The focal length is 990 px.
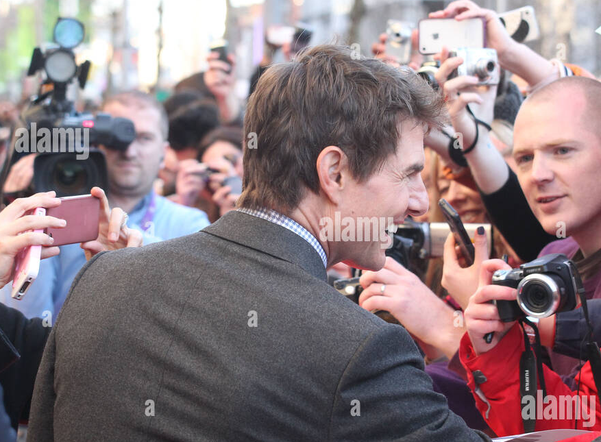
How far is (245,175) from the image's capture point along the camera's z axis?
237 cm

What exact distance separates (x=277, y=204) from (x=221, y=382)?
1.54ft

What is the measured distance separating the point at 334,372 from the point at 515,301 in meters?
0.94

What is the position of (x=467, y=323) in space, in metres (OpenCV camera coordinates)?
(0.47, 0.29, 2.76)

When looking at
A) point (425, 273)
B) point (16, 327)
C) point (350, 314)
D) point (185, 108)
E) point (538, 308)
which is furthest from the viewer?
point (185, 108)

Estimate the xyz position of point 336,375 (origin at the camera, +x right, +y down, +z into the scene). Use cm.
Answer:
(7, 30, 191)

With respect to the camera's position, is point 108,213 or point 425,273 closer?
point 108,213

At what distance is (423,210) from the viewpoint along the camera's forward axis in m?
2.45

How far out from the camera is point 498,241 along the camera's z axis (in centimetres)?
439

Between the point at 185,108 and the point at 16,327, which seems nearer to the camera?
the point at 16,327

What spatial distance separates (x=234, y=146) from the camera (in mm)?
5942

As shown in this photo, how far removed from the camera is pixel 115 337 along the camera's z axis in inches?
83.9

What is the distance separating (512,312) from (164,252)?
3.36 feet

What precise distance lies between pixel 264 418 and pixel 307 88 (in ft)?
2.55

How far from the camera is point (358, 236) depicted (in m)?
2.33

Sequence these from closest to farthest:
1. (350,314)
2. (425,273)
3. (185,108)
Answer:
(350,314), (425,273), (185,108)

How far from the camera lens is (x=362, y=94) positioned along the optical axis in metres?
2.26

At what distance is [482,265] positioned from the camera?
2777 millimetres

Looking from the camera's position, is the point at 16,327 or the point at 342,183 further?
the point at 16,327

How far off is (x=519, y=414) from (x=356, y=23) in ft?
30.1

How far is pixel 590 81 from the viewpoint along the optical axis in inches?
140

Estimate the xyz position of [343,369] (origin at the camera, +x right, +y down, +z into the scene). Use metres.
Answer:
(0.08, 0.29, 1.90)

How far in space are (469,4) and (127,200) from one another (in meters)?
2.01
